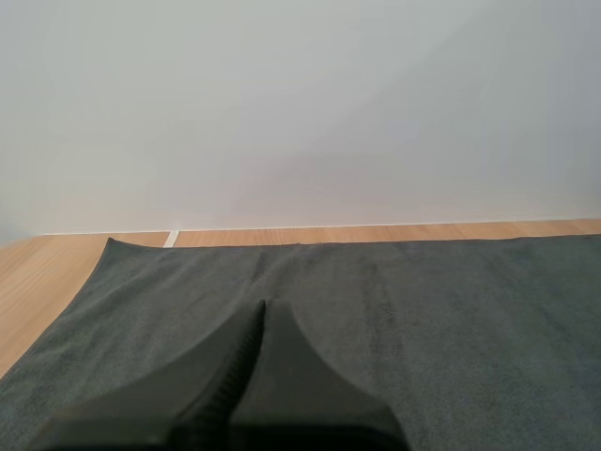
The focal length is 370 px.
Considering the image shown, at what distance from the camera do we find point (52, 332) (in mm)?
321

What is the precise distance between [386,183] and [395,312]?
19.3cm

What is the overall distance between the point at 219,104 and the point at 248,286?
0.685ft

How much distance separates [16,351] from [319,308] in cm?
26.1

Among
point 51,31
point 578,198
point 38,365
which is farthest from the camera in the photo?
point 578,198

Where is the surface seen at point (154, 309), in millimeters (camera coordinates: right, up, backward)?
(-145, -82, -346)

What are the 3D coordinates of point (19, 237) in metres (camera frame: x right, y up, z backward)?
(-0.385, -0.019, -0.484)

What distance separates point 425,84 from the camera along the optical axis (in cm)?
41.9

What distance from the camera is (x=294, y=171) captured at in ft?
1.517

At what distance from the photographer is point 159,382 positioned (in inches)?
2.59

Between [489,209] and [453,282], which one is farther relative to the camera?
[489,209]

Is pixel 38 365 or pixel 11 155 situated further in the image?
pixel 11 155

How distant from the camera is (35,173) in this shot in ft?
1.459

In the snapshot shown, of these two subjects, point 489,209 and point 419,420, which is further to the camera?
point 489,209

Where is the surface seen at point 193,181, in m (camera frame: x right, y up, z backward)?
(-0.143, 0.052, -0.461)

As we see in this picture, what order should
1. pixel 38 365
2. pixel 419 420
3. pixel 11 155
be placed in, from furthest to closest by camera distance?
pixel 11 155, pixel 38 365, pixel 419 420

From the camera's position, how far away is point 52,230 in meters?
0.482

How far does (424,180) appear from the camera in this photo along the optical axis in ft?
1.567

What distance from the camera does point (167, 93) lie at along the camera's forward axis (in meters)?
0.409

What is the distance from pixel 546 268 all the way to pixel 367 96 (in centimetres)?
28.0

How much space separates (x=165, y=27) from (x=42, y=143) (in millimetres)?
204

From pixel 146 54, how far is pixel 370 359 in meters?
0.379

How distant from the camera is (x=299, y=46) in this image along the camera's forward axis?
393 millimetres
